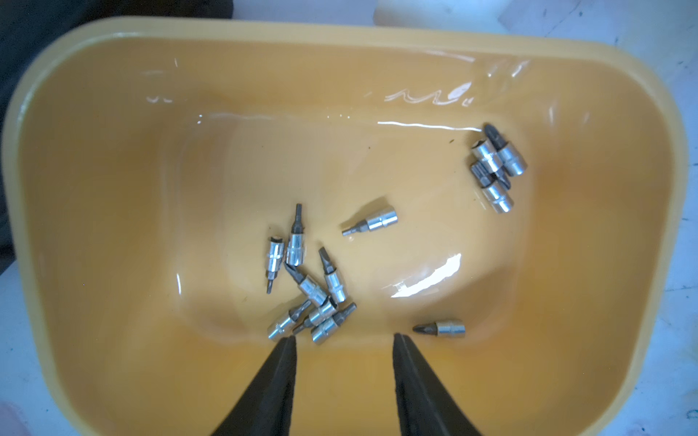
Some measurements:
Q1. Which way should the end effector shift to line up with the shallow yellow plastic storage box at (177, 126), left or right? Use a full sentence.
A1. In this image, the shallow yellow plastic storage box at (177, 126) sits on the gripper's left.

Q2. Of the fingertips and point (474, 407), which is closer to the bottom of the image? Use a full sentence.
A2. Point (474, 407) is closer to the bottom edge than the fingertips.

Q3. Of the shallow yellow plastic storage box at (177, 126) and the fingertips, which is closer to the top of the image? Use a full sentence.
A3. The shallow yellow plastic storage box at (177, 126) is nearer the top of the image than the fingertips.

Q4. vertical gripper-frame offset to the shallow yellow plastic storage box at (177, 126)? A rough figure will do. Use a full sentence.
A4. Aligning the fingers with the shallow yellow plastic storage box at (177, 126), as seen in the wrist camera, takes a vertical move of 67 mm up.

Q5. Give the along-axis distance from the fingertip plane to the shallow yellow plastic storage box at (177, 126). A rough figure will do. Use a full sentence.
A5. The remaining forward travel before the fingers are even with the shallow yellow plastic storage box at (177, 126) is 76 mm.

